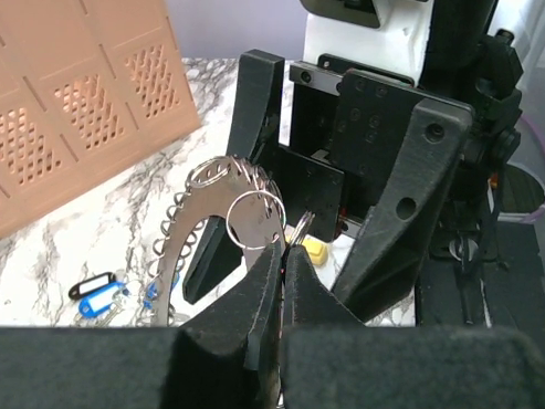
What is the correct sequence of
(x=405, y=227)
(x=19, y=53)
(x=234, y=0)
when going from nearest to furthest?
(x=405, y=227) → (x=19, y=53) → (x=234, y=0)

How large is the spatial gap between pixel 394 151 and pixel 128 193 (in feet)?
1.397

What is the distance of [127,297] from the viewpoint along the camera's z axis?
0.455m

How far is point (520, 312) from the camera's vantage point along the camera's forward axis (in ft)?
1.296

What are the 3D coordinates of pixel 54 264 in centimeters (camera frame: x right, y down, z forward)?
(-23.9, 6.6, 49.5)

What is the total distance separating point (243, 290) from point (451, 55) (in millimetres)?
203

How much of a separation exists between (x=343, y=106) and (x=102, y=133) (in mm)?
404

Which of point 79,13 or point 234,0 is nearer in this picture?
point 79,13

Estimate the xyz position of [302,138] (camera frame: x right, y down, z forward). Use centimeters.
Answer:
(1.6, -3.6, 23.5)

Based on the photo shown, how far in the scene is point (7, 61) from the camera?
42.1cm

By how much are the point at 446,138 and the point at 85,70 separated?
422mm

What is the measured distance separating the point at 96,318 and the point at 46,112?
222 millimetres

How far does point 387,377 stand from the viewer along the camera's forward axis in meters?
0.031

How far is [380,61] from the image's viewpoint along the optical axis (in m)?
0.193

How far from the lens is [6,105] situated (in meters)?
0.444

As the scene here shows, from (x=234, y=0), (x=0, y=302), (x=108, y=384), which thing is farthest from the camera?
(x=234, y=0)

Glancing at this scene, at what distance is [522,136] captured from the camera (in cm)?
54.1

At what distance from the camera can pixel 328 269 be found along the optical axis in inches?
17.77

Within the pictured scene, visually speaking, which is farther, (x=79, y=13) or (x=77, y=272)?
(x=77, y=272)

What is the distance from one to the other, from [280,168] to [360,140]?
0.169 ft

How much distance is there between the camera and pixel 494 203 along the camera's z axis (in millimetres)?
473

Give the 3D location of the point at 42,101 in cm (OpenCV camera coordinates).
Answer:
(-23.6, -10.7, 46.2)

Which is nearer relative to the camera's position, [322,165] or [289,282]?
[289,282]
